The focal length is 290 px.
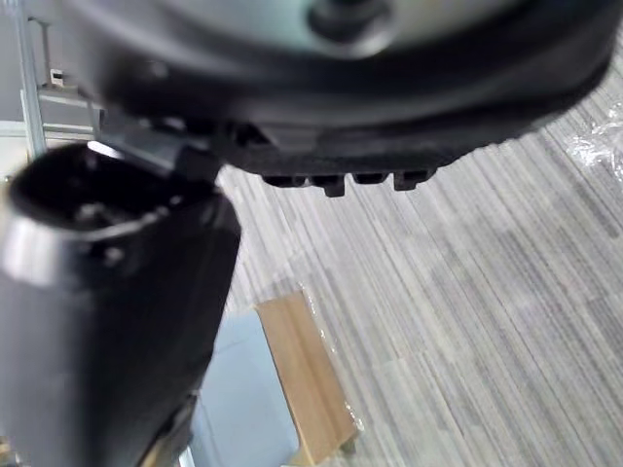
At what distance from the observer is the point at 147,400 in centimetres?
6.6

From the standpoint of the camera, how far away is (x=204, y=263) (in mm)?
65

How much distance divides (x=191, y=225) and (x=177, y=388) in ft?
0.145

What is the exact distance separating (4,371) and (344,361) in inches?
37.93

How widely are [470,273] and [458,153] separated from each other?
0.804 m

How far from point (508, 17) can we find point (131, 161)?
67mm

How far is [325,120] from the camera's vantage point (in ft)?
0.175

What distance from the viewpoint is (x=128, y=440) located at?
6.6cm

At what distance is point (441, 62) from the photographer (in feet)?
0.152

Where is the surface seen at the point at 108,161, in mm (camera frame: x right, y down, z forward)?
(-38, -15, 54)

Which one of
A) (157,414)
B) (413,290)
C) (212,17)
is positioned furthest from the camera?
(413,290)

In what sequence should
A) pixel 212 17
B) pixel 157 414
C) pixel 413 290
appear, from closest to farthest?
pixel 212 17, pixel 157 414, pixel 413 290

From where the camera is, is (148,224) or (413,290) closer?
(148,224)

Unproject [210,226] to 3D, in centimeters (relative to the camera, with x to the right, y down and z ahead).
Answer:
(-2.3, -0.3, 6.3)

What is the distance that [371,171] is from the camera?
7.9 centimetres

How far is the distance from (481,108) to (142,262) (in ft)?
0.213

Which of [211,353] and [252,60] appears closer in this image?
[252,60]

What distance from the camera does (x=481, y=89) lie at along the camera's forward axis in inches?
1.91

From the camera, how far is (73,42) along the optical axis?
45 millimetres

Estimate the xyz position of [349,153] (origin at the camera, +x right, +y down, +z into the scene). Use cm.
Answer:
(0.7, -1.9, 6.6)

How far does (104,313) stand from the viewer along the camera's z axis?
51mm

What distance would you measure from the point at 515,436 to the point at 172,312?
0.948m

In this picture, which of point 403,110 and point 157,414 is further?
point 157,414
